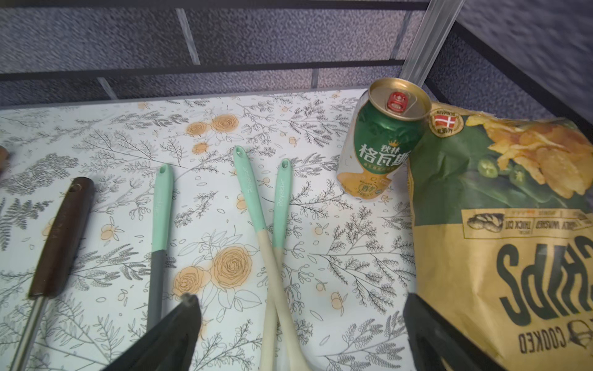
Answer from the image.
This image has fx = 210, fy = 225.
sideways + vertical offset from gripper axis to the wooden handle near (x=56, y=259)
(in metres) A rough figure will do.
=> Left 0.22 metres, then down 0.05 metres.
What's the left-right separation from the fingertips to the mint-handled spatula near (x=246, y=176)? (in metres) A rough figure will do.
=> Left 0.06 metres.
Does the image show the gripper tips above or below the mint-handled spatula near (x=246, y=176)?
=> Below.
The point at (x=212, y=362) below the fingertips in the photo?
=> Yes.
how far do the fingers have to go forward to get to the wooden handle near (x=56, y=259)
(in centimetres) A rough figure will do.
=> 8 centimetres.
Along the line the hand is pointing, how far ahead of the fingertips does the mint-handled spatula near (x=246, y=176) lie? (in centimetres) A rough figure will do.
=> 15 centimetres.
